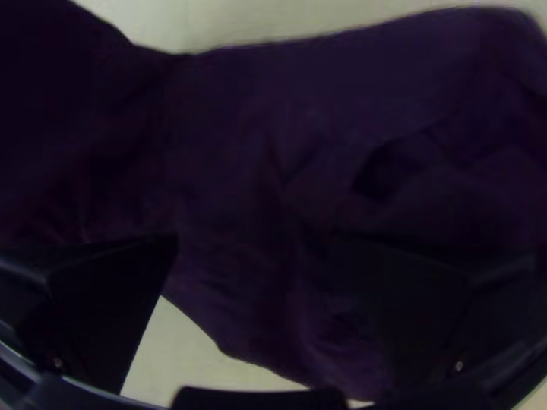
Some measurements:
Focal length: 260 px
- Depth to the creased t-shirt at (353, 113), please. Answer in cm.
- 12.5 cm
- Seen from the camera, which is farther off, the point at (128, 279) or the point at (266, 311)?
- The point at (266, 311)
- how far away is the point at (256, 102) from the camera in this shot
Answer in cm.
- 14.0 cm
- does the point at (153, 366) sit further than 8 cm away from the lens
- Yes
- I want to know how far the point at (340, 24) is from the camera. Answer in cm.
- 13.9 cm
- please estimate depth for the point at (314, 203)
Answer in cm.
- 12.6 cm
